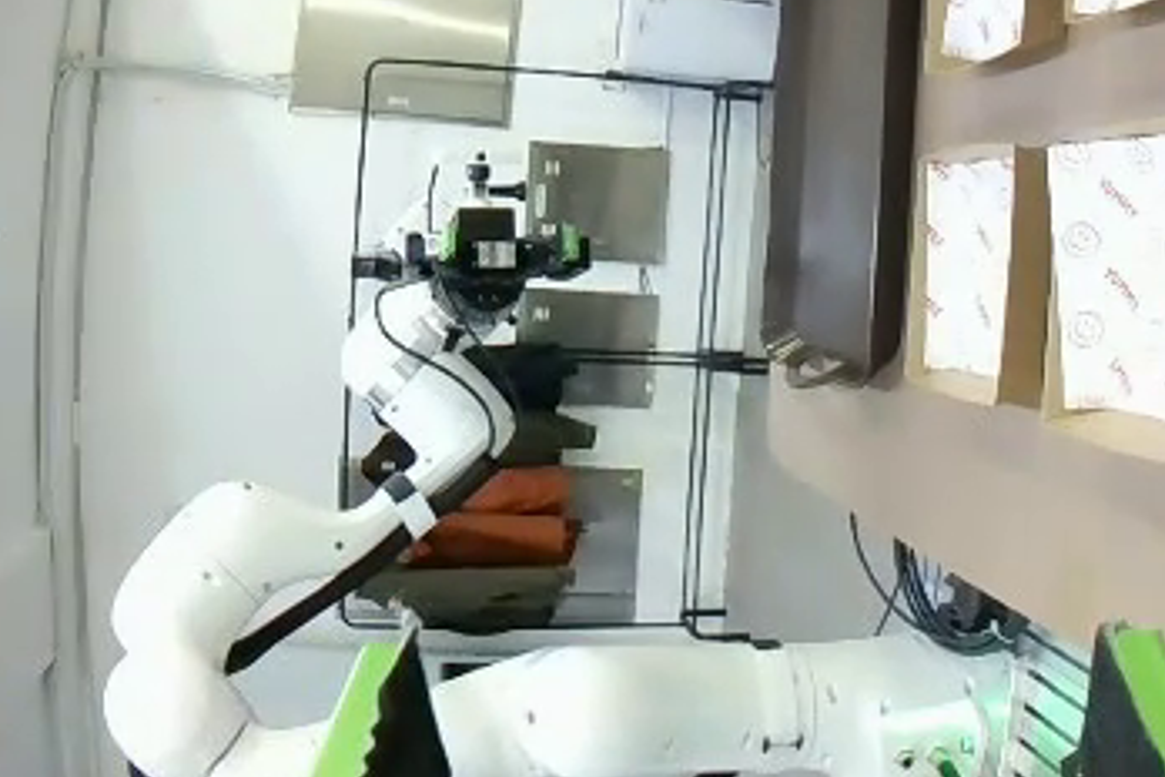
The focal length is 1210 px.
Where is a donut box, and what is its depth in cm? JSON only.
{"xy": [979, 259], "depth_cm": 69.3}
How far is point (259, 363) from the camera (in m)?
4.005
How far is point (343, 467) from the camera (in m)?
4.077
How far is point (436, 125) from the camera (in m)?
4.160
